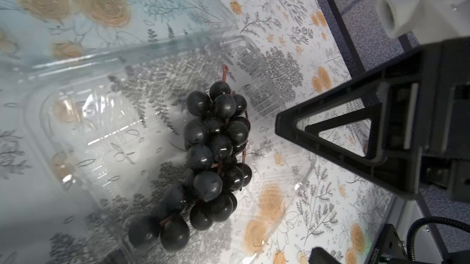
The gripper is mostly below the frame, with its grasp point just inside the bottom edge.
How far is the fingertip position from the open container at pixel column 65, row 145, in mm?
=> approximately 115 millimetres
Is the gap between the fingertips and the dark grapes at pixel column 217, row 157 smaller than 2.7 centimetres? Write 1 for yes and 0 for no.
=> 0
